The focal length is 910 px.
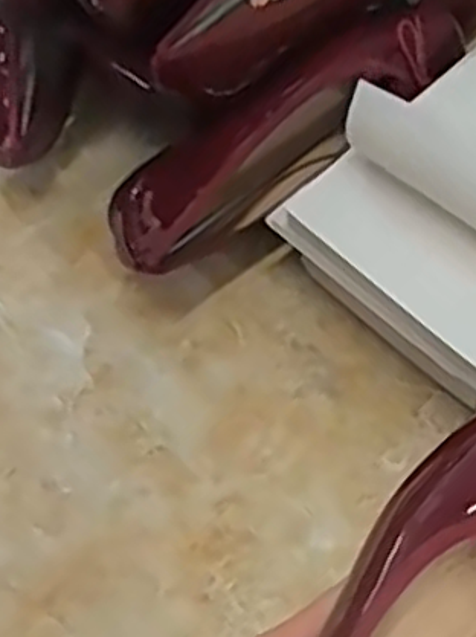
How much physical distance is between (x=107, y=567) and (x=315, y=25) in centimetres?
31.0

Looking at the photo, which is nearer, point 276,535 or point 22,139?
point 276,535

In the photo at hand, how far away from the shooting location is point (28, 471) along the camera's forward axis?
0.50 metres

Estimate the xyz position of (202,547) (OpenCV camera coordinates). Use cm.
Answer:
(-1.8, 11.6, 45.9)

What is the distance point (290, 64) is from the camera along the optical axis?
523 millimetres

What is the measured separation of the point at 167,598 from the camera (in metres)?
0.45

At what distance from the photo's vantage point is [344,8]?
0.52m

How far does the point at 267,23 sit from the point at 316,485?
0.24 meters

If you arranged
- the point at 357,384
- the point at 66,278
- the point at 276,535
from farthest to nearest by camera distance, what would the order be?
the point at 66,278 → the point at 357,384 → the point at 276,535

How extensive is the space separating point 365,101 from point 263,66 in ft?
0.28

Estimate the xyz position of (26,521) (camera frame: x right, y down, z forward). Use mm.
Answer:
(-107, 105, 482)

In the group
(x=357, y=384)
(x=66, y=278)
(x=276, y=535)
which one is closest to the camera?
(x=276, y=535)

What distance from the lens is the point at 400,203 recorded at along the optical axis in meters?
0.49

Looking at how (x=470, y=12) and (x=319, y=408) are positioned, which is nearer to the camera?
(x=319, y=408)

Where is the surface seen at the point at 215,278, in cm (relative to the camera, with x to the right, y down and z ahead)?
(-1.1, -2.2, 55.0)

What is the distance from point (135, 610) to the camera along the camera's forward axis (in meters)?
0.45

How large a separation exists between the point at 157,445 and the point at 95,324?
8.9 cm

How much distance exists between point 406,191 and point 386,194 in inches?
0.42

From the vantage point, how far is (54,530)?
1.563 ft

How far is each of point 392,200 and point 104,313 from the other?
0.590 feet

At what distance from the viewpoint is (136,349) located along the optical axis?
53.1 centimetres

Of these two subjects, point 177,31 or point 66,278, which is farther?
point 66,278

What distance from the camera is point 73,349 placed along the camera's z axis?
21.03 inches
